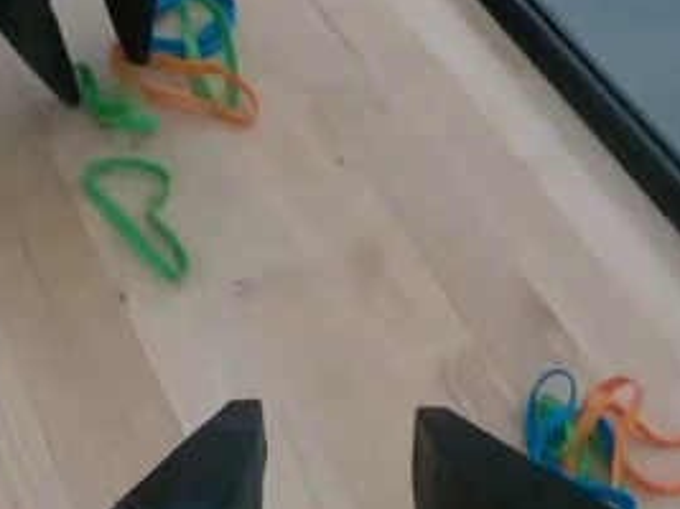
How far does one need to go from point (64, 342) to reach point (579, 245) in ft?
0.850

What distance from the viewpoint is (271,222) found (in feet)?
1.215

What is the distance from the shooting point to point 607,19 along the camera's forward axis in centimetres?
246.7

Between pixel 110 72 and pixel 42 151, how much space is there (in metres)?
0.063

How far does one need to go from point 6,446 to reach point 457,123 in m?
0.292

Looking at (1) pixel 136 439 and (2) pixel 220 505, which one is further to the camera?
(1) pixel 136 439

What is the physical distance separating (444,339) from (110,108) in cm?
18.4

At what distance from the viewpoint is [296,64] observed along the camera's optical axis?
0.445 m

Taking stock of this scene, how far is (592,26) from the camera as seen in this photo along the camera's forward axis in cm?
242.2

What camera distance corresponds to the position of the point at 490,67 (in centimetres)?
50.0

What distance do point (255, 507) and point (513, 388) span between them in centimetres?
28.7

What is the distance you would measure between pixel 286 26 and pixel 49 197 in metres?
0.184

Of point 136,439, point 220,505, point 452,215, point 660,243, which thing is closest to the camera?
point 220,505

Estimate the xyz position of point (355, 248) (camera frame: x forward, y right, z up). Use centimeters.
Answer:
(37.8, 0.6, 0.3)

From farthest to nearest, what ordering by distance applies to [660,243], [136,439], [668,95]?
[668,95], [660,243], [136,439]

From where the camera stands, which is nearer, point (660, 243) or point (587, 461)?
point (587, 461)

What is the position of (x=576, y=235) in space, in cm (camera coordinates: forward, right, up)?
(43.3, 11.9, 0.9)

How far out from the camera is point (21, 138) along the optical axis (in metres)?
0.353

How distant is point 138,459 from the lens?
28.2 cm

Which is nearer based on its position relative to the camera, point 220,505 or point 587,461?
point 220,505

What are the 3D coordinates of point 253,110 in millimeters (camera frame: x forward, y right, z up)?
(411, -44, 71)

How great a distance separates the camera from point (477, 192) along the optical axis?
1.406ft

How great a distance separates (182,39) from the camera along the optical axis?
0.421 m
